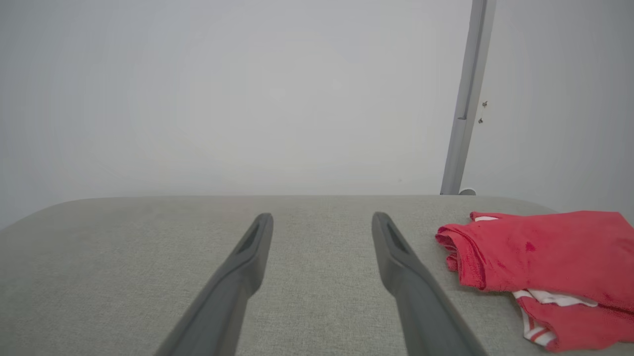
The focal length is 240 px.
Question: Does the garment near <545, 256> sit beyond the 60 cm mark from the camera?
Answer: no

Question: Which object, the spot at pixel <319, 302> or the spot at pixel <498, 193>, has more distance to the camera?
Answer: spot at pixel <498, 193>

Question: The spot at pixel <187, 120>: more than 50 cm from the lens or not?
Answer: yes

Question: Report the depth value at the spot at pixel <313, 138>. Use cm. Leave out the unit.
Answer: 61.0

Question: I want to know how far the spot at pixel <85, 110> is from the camera. Use cm. Leave out the unit.
Answer: 62.5

